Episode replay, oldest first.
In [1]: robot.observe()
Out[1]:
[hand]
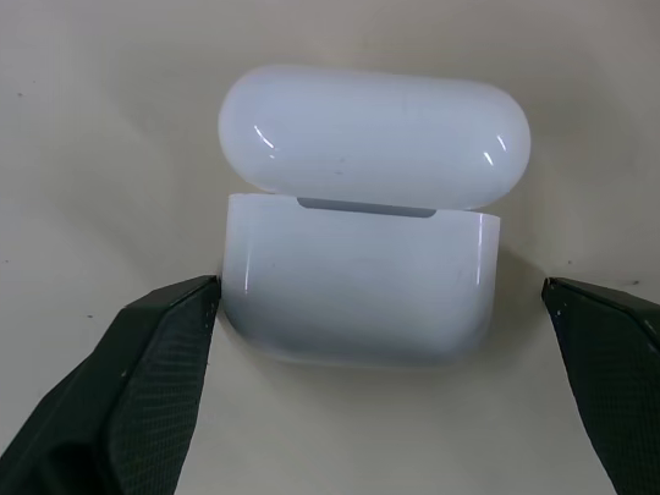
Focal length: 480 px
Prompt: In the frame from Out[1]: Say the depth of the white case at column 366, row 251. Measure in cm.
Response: 8.3

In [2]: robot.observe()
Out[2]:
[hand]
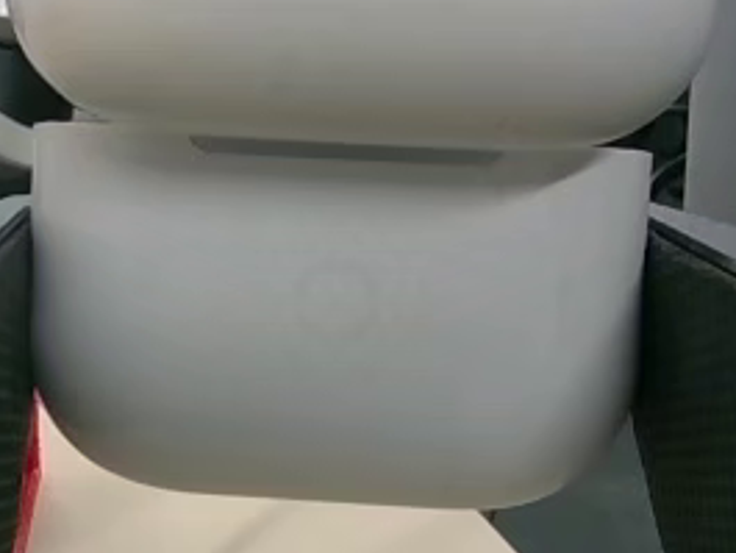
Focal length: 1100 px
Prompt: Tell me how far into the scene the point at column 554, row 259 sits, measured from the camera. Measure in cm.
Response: 8.4

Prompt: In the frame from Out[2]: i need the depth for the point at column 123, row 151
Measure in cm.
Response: 8.3

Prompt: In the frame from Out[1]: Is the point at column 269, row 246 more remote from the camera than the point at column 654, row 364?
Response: yes

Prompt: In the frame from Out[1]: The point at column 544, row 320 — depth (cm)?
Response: 9.7

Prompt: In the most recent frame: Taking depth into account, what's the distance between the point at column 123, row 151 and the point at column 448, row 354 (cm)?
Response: 2.9

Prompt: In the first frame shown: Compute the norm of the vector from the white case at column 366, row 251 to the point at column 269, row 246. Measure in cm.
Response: 1.7

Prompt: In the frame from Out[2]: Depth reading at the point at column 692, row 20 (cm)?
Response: 7.7

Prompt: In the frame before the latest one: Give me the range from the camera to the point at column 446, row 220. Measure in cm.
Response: 8.3

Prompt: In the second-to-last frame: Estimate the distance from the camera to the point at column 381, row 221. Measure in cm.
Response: 8.3

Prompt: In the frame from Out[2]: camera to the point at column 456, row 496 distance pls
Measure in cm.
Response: 8.9

